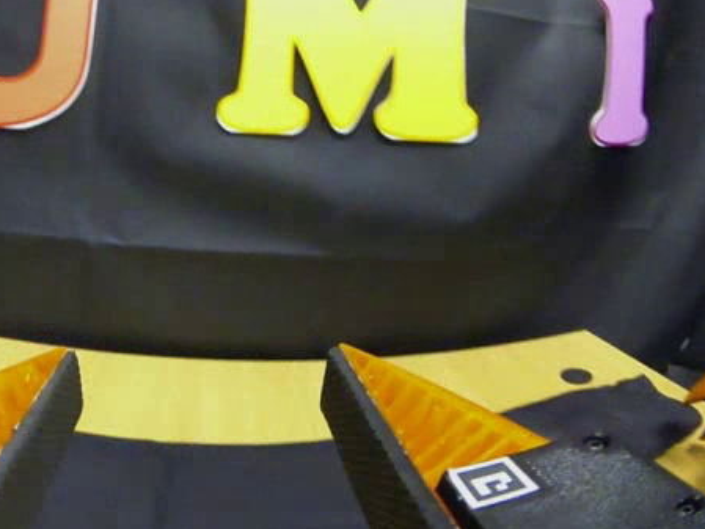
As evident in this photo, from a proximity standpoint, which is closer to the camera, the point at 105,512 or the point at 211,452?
the point at 105,512

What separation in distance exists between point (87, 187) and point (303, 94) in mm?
291

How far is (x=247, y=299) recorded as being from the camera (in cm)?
63.7

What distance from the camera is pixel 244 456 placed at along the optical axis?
18.87 inches

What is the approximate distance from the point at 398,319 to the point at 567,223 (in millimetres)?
306

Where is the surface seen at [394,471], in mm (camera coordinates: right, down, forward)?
(11, 49, 97)

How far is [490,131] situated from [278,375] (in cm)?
45.5

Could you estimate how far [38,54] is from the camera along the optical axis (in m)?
0.456

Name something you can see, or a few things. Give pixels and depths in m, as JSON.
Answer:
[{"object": "pale wood table", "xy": [219, 397], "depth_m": 0.575}]

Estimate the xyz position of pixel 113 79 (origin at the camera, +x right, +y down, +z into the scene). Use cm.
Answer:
(-27.1, -23.9, 49.2)

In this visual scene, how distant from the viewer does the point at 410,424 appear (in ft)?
0.383

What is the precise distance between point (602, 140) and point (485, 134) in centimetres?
22.0

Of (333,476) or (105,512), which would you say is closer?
(105,512)

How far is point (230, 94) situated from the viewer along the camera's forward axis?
0.538 metres

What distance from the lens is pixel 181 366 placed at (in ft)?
2.052

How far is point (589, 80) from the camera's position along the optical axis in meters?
0.649

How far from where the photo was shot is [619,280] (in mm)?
820

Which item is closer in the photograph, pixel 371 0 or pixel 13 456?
pixel 13 456
